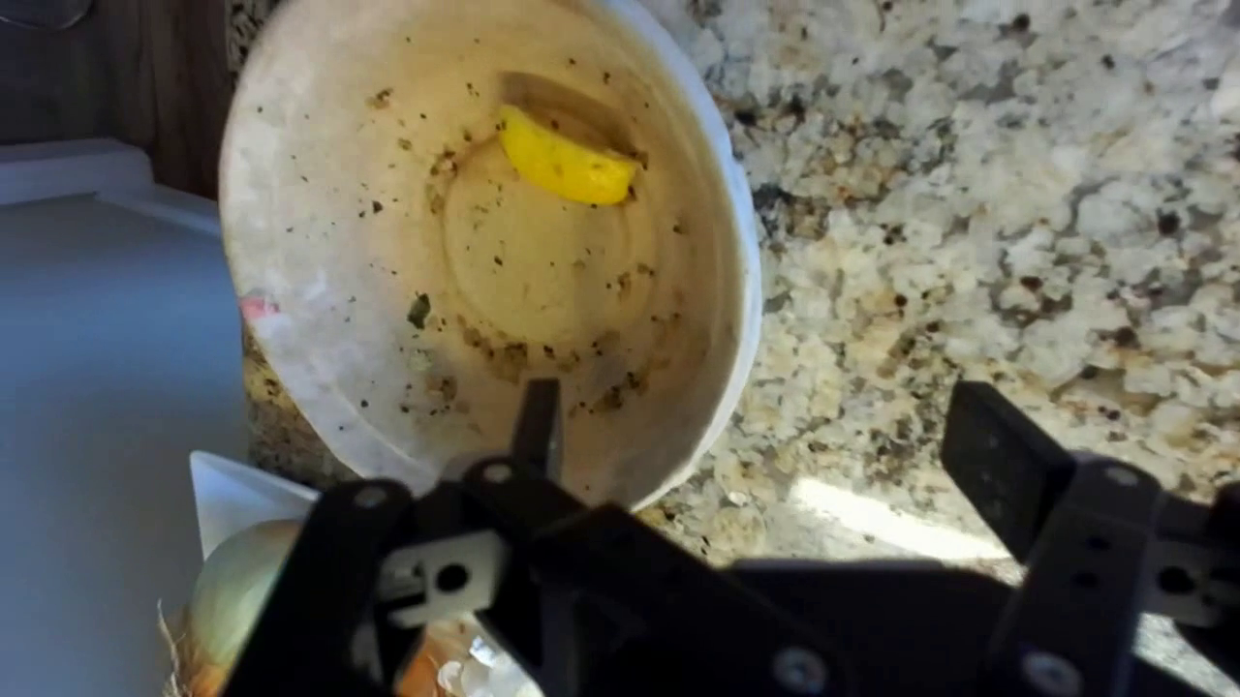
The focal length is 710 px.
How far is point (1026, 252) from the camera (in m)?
0.235
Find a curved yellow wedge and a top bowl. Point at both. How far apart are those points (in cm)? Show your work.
Curved yellow wedge: pixel (567, 165), depth: about 25.5 cm
Top bowl: pixel (533, 261), depth: about 29.3 cm
Difference across the image: about 3.5 cm
Depth difference = 29.3 - 25.5 = 3.8 cm
Straight-line distance = sqrt(difference across the image^2 + depth difference^2) = sqrt(3.5^2 + 3.8^2) = 5.2 cm
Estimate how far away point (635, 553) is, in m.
0.089
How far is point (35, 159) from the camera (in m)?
1.387
